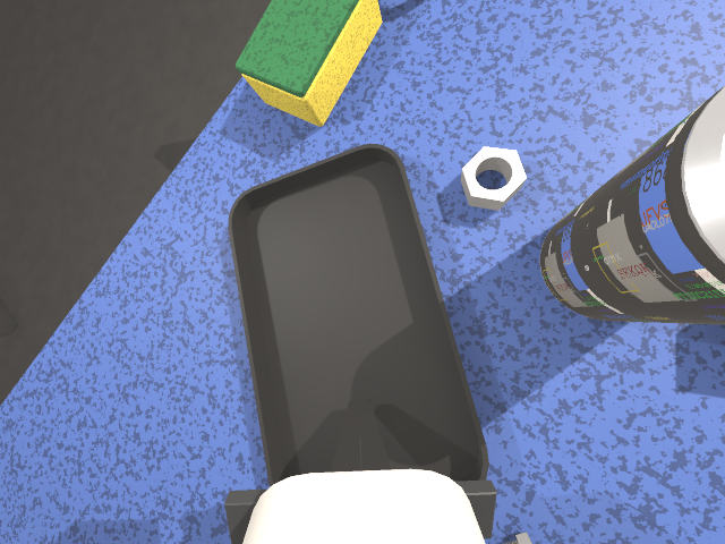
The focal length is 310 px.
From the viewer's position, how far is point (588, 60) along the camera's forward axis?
194 mm

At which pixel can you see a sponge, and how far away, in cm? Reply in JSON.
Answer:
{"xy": [308, 53], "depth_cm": 20.1}

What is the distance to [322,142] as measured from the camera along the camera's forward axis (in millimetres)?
235

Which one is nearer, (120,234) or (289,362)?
(289,362)

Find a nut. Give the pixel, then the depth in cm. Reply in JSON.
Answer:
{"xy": [496, 163], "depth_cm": 19.1}

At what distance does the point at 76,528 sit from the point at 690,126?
1.403ft

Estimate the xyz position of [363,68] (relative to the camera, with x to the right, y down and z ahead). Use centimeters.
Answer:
(0.0, -15.6, 23.5)

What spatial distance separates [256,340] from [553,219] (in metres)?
0.208

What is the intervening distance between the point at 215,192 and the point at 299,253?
9.8 cm

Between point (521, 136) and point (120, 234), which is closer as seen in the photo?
point (521, 136)

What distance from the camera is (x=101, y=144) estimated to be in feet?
3.924

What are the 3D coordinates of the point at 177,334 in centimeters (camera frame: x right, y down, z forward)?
(-14.9, 5.0, 24.5)

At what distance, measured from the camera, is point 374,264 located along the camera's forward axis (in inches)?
8.20

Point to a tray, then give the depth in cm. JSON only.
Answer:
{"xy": [349, 320], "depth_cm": 20.8}

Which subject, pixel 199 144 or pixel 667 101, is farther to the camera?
pixel 199 144

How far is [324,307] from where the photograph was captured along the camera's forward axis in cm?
21.3

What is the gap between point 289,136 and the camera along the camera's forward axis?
0.800ft

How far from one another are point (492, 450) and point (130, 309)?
295mm

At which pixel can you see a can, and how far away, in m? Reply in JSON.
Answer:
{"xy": [650, 232], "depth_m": 0.086}

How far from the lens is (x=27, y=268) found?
47.53 inches

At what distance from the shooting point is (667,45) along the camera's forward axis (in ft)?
0.602
